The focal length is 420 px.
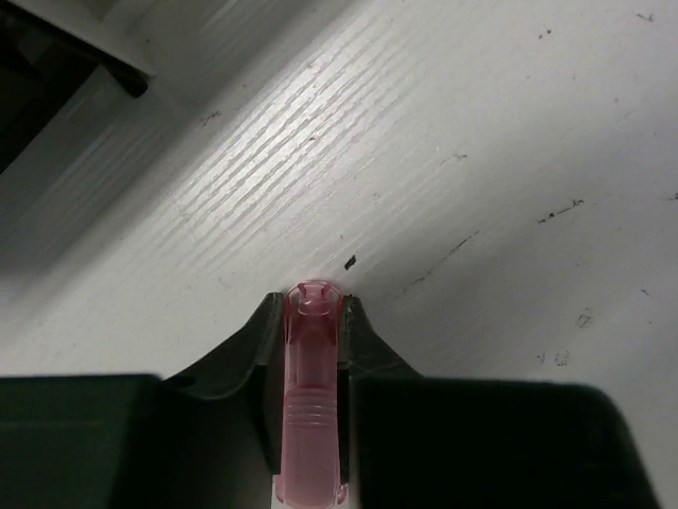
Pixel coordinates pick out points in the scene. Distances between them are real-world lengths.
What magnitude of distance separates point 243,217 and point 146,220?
0.119ft

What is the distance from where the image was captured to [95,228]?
15.4 cm

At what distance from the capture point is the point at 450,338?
15.1cm

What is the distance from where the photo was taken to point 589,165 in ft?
0.456

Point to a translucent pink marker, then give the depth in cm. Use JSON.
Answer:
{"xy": [310, 414], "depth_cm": 14.3}

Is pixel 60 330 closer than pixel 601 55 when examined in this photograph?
No

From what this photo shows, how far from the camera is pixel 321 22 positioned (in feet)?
0.452

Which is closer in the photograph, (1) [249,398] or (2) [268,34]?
(1) [249,398]

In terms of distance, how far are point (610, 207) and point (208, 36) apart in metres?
0.149

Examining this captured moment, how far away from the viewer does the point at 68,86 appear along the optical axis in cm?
14.3

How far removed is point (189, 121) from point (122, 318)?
0.258 feet

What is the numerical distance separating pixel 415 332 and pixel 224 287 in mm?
72

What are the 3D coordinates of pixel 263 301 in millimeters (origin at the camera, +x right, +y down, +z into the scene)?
(-23, 14, 139)

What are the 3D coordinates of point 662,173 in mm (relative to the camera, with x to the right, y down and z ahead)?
(111, -28, 138)

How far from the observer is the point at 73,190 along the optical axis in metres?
0.153

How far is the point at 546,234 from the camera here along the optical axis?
143 millimetres

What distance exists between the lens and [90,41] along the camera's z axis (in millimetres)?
111

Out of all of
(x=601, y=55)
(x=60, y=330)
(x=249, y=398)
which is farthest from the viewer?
(x=60, y=330)
